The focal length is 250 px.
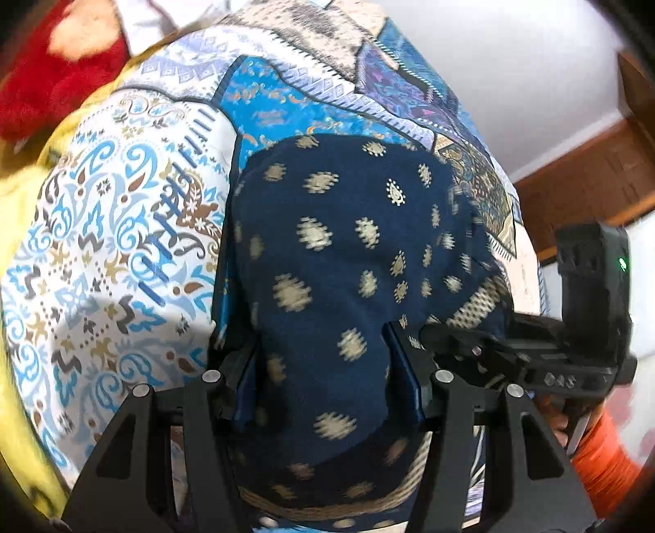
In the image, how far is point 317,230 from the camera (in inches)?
3.77

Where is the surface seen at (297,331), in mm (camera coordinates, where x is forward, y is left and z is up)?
(86, 11, -24)

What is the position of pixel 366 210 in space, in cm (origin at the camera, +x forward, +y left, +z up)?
(10.5, -1.7, 2.3)

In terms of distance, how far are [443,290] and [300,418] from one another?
118 mm

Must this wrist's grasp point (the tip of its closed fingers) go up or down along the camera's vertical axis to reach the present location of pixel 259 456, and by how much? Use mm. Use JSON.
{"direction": "down", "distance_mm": 39}

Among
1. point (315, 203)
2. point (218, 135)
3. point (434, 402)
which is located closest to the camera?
point (434, 402)

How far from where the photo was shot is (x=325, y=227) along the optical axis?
0.097 metres

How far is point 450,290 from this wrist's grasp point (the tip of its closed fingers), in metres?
0.085

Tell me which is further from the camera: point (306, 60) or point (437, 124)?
point (437, 124)

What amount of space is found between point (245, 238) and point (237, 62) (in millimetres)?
190

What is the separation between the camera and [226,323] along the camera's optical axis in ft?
0.363

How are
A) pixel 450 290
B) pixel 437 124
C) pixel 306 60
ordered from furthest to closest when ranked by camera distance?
1. pixel 437 124
2. pixel 306 60
3. pixel 450 290

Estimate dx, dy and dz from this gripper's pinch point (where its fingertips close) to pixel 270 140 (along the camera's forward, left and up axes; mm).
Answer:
(59, 48, 138)

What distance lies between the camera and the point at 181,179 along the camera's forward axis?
0.338ft

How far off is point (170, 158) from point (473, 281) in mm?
202

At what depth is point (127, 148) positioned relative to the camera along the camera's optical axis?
0.086 metres

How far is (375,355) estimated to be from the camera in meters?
0.090

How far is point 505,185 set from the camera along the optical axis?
1.637 ft

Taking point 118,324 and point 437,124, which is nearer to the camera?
point 118,324

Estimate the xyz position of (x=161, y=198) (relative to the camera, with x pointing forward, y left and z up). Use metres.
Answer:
(0.094, 0.076, 0.030)

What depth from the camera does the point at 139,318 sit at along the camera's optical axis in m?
0.078

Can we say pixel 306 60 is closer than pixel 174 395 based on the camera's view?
No

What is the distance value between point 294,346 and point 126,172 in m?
0.110

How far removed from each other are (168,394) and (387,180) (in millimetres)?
130

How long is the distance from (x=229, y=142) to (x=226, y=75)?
0.081m

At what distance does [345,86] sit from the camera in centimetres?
26.2

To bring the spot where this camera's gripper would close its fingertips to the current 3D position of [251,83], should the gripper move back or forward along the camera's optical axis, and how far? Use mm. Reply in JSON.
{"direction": "forward", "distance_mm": 46}
